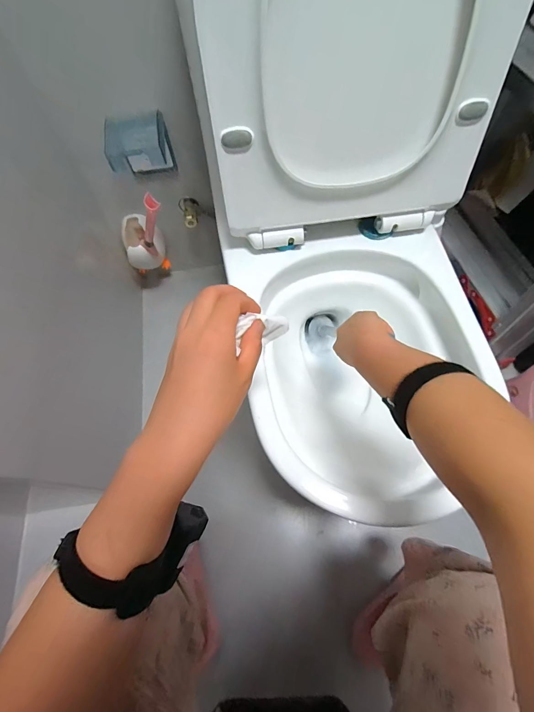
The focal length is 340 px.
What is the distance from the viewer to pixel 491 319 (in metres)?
0.683

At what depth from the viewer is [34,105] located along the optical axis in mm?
623

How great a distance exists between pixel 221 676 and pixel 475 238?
3.437 feet

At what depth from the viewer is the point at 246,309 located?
0.284 meters

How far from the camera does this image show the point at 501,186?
773 mm

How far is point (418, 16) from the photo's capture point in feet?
1.312

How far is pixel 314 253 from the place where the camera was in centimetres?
57.8

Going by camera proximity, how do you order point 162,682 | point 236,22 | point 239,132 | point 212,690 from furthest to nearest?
point 212,690, point 239,132, point 236,22, point 162,682

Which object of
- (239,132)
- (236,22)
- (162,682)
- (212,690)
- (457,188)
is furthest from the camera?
(212,690)

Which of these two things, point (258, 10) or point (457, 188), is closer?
point (258, 10)

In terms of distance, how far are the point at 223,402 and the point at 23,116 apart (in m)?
0.718

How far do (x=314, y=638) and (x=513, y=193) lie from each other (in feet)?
3.364

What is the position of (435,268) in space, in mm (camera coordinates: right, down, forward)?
(275, -144, 559)

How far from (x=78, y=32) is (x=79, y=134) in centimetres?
17.4

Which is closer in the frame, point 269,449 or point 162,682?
point 162,682

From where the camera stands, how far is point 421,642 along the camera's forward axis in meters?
0.311

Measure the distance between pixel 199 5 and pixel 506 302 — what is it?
0.682m

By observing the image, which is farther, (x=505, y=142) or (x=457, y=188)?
(x=505, y=142)

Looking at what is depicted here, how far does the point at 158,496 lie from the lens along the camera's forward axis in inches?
8.86

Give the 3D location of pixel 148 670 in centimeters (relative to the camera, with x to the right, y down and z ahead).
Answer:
(-10.4, 27.6, 29.9)

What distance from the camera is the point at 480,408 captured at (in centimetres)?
22.9

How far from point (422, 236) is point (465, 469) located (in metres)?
0.466

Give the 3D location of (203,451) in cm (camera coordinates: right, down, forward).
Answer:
(-4.5, 6.8, 24.1)
